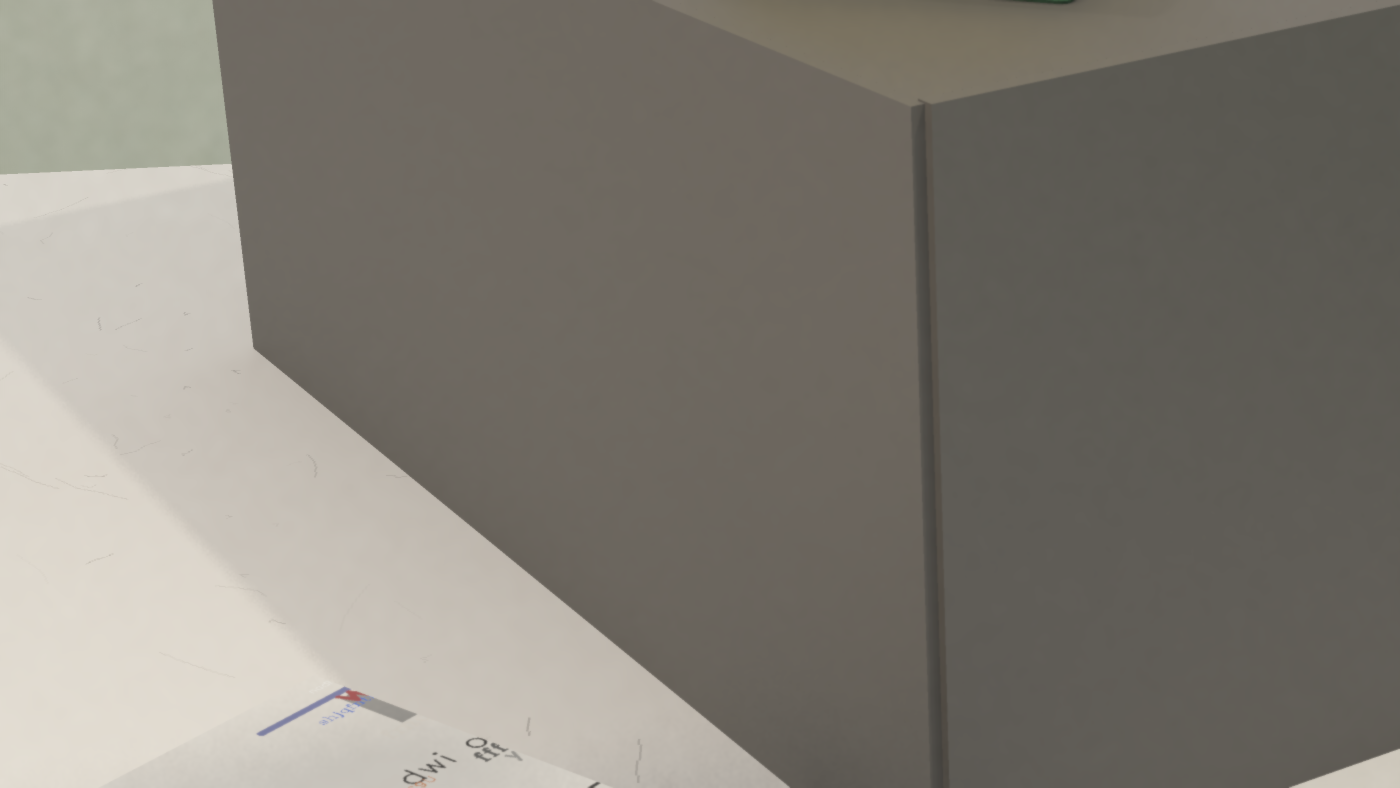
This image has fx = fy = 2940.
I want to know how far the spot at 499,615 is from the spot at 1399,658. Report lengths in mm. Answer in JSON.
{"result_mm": 260}

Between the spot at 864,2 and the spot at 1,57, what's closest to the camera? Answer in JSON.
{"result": "spot at 864,2"}

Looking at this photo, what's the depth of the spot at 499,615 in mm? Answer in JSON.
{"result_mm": 853}

